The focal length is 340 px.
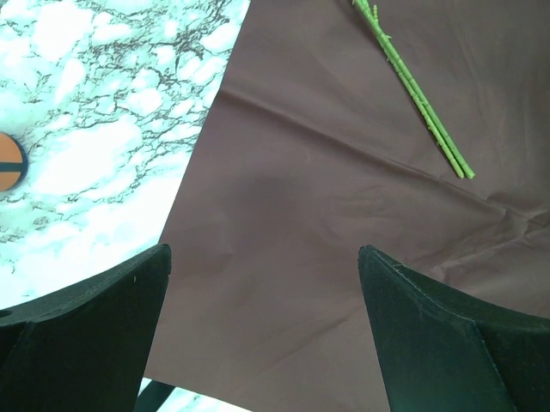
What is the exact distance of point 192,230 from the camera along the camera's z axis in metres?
0.324

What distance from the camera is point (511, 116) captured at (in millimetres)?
341

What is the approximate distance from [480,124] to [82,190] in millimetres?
399

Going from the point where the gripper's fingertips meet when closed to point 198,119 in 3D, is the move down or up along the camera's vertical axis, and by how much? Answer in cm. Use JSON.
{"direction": "up", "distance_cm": 10.4}

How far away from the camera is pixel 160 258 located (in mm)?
138

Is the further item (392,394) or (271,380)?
(271,380)

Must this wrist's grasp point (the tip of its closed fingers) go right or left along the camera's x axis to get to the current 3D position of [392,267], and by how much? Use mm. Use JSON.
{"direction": "right", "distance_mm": 45}

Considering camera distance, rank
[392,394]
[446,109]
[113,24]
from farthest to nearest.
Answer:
[446,109], [113,24], [392,394]

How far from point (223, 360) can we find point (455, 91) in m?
0.353

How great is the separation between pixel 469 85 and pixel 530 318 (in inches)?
13.07

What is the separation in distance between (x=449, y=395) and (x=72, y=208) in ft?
1.113

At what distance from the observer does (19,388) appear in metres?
0.064

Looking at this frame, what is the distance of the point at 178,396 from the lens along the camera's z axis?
346mm

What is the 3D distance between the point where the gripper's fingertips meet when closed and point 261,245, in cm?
18.3

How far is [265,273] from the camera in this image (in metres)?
0.332

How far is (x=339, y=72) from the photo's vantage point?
1.059 feet

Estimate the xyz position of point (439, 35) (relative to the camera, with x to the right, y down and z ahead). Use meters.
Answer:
(0.159, -0.171, 0.326)

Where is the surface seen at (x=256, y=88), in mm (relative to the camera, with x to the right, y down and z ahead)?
(-20, -115, 318)

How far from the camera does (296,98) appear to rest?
32.2 cm

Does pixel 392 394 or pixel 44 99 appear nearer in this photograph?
pixel 392 394

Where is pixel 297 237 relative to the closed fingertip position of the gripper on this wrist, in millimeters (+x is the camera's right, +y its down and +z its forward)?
(27, 8, 186)

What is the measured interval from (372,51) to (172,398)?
0.403 meters

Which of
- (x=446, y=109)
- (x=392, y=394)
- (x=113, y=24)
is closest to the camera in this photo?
(x=392, y=394)

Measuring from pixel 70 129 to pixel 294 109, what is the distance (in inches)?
8.29

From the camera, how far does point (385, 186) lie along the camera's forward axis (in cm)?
33.8

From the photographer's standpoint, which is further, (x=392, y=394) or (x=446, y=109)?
(x=446, y=109)

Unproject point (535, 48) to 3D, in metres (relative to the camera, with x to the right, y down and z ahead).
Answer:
(0.260, -0.163, 0.335)
